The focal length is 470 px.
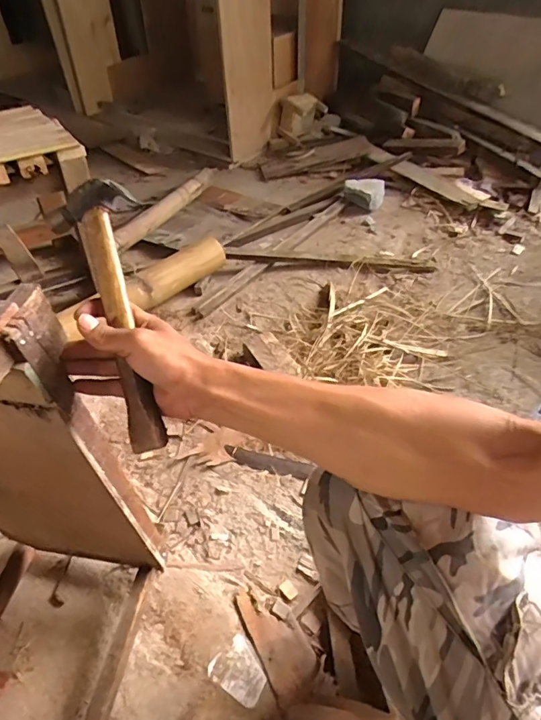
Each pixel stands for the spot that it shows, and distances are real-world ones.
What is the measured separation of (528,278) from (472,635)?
1.261 metres

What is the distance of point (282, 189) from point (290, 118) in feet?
1.079

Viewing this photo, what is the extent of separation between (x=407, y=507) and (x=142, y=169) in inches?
72.73

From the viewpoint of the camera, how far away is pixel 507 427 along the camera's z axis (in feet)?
1.108

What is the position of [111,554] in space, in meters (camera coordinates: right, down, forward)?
(-0.243, 0.298, 0.723)

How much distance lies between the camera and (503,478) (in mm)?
327

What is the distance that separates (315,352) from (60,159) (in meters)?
0.704

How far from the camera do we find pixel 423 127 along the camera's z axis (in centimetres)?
174.3

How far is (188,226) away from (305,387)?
4.084ft

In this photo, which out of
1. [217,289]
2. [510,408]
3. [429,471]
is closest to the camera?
[429,471]

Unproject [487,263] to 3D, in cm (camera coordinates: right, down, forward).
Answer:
(64.8, -28.9, 141.4)

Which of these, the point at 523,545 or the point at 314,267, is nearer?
the point at 523,545

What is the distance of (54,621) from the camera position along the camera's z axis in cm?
76.3

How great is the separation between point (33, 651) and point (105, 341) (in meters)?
0.624

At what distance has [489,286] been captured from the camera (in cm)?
132.9

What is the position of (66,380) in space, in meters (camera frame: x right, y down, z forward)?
(-0.195, 0.020, 0.454)

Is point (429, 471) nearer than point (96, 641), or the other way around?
point (429, 471)

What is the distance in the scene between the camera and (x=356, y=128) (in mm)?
1791

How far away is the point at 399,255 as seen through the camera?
1.427 m

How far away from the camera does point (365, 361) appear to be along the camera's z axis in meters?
1.076

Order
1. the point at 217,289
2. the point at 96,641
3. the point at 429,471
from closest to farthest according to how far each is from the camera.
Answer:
the point at 429,471
the point at 96,641
the point at 217,289

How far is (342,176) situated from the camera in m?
1.718
